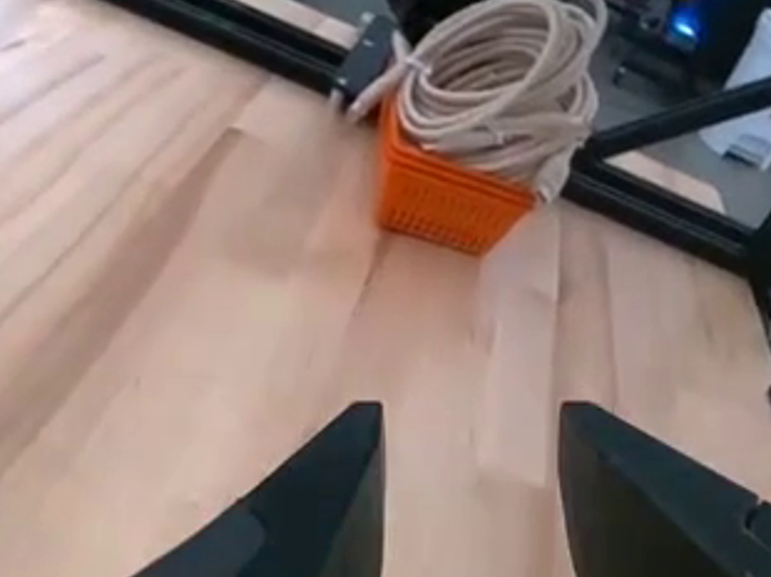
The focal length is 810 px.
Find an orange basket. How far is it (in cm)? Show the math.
Location: (443, 205)
Edges: (378, 158), (501, 237)
Size in the image = sqrt((501 - 378)^2 + (237 - 158)^2) = 146 px
True size ≈ 10.7 cm
Depth = focal length * true size / size in the image = 810 * 10.7 / 146 = 59.4 cm
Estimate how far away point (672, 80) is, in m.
4.067
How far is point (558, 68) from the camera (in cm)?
52.8
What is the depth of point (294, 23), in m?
0.812
